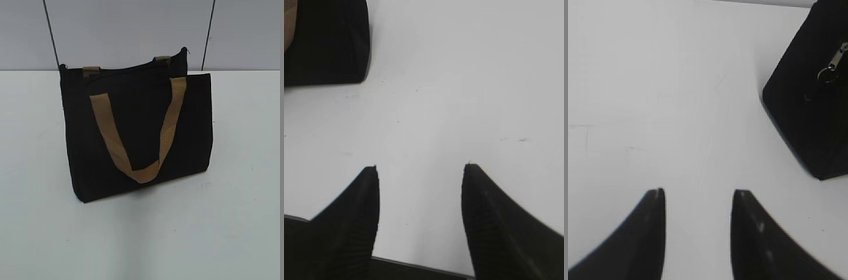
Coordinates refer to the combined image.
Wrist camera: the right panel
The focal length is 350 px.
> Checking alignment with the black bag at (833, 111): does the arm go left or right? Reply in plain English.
To reach the black bag at (833, 111), the hand has to go right.
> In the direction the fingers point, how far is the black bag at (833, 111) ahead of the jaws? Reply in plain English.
The approach-axis offset between the TCP and the black bag at (833, 111) is 227 mm.
